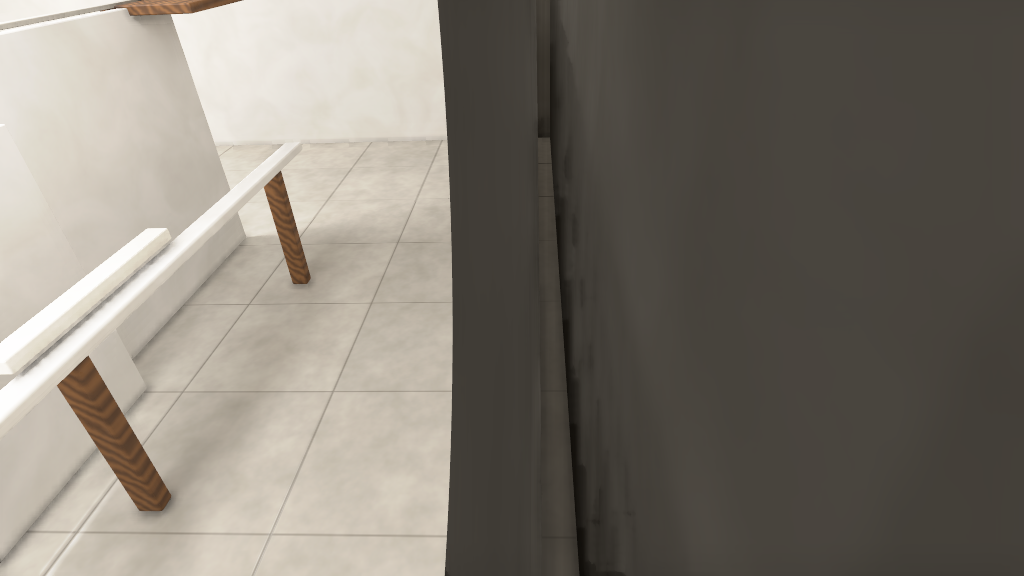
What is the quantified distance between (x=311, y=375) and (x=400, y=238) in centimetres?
116.5

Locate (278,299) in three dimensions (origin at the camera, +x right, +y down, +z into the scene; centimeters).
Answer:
(-113.8, 5.6, 269.4)

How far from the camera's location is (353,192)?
377.4cm

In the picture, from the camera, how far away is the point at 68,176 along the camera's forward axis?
2.034 m

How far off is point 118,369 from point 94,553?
2.247 feet

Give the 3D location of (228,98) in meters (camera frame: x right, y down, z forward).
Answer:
(-2.316, -1.548, 4.517)

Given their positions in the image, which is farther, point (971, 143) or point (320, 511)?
point (320, 511)

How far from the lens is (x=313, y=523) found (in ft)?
5.445

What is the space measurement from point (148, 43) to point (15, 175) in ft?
3.664

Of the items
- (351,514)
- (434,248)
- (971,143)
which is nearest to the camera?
(971,143)

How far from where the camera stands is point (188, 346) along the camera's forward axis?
7.901 feet

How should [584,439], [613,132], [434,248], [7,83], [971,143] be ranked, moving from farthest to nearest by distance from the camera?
[434,248] > [7,83] > [584,439] > [613,132] > [971,143]

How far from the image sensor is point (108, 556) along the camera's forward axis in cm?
159.5

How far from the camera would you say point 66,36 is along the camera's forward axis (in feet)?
6.671

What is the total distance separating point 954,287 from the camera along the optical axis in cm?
12.9

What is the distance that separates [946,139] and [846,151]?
0.143ft

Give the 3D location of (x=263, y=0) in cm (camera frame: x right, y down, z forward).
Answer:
(-184.8, -213.8, 411.1)

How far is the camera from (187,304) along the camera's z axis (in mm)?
2687

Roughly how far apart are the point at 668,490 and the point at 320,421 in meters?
1.809

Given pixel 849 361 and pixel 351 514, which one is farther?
pixel 351 514

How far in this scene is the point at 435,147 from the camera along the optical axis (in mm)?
4491

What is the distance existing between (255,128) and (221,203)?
2997 mm

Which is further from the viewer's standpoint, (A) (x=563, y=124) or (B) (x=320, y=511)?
(A) (x=563, y=124)
